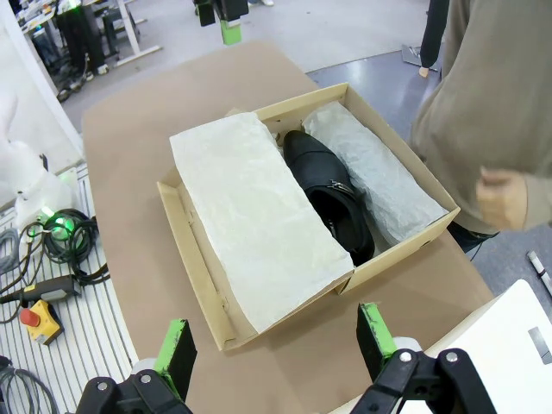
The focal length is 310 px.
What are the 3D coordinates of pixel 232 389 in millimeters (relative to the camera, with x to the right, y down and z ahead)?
(-58, 259, 423)

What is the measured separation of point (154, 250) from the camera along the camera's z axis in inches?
22.14

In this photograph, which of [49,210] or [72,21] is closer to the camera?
[49,210]

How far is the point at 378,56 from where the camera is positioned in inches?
78.97

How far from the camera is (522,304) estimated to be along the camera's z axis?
29.8cm

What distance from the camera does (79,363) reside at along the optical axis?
1.668ft

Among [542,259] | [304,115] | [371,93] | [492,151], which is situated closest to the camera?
[492,151]

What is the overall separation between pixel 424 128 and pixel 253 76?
1.484 ft

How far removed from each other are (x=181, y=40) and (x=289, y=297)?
2.828m

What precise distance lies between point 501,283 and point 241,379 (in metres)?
1.317

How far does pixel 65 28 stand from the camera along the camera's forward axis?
1.914m

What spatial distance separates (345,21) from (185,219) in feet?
8.260

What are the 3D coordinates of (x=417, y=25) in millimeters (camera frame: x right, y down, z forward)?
(1244, -1634, 2135)

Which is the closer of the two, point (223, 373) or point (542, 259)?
point (223, 373)

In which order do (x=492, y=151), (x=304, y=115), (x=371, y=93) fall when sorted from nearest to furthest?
(x=492, y=151) < (x=304, y=115) < (x=371, y=93)

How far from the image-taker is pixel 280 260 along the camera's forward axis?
0.391m

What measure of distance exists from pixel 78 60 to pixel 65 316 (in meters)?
2.656

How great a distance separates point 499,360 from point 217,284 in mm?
435

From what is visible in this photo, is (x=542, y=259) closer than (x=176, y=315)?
No

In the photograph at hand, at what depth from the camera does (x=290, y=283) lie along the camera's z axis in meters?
0.374

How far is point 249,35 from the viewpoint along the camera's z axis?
93.66 inches

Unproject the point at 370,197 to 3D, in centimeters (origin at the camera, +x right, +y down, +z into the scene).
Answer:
(15.5, -3.0, 47.5)

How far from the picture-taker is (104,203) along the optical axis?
0.648 m
